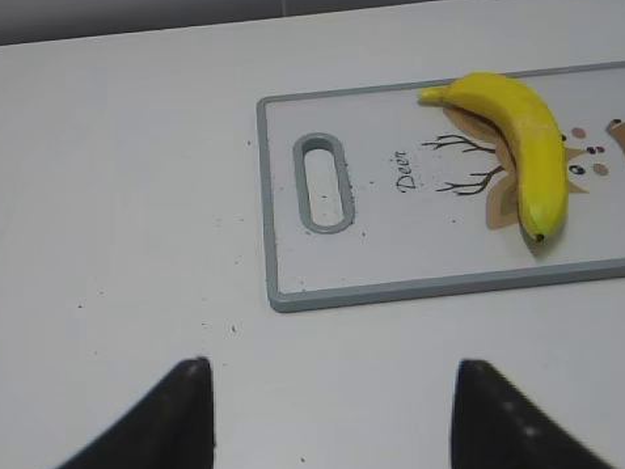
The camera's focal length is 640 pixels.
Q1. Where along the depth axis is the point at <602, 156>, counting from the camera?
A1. 49.1 centimetres

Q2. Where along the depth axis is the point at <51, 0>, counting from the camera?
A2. 64.5 centimetres

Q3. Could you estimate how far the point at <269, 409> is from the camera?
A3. 37.4 centimetres

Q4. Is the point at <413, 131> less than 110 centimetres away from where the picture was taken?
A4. Yes

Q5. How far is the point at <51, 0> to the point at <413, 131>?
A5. 39.0 centimetres

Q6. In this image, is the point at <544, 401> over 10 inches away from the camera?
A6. Yes

